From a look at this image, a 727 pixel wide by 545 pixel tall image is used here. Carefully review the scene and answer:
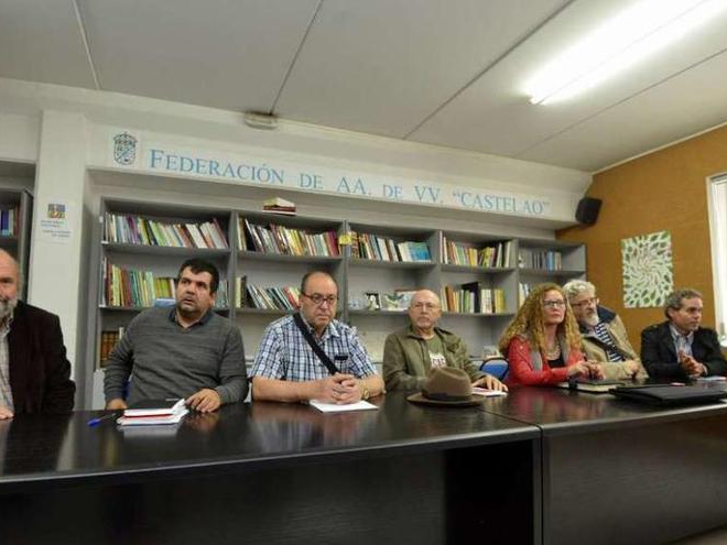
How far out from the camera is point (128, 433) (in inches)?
40.6

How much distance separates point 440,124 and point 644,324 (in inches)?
100

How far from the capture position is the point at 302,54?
2.58 m

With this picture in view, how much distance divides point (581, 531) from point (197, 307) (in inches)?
68.1

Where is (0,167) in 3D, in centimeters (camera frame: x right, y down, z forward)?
(-251, -72, 291)

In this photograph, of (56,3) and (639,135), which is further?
(639,135)

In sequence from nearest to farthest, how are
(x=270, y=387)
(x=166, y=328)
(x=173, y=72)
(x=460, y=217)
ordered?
(x=270, y=387) < (x=166, y=328) < (x=173, y=72) < (x=460, y=217)

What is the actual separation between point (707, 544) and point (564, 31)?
2.42 metres

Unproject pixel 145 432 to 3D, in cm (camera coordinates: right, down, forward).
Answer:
(-53, 39, 105)

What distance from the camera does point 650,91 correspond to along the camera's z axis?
3.09m

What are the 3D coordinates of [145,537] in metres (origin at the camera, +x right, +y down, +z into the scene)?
(-0.53, 0.65, 1.05)

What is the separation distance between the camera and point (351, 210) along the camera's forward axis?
4.06m

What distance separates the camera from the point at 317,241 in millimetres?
3653

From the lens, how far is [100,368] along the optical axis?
3011 millimetres

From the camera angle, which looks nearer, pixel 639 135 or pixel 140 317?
pixel 140 317

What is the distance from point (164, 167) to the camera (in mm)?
3181

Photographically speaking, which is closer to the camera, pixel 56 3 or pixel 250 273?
pixel 56 3

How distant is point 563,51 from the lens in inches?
104

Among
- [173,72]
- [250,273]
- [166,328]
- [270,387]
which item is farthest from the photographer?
[250,273]

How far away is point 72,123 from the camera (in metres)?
2.90

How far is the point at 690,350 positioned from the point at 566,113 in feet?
6.03

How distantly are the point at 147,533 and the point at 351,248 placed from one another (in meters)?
2.88

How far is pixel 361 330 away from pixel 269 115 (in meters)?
2.00
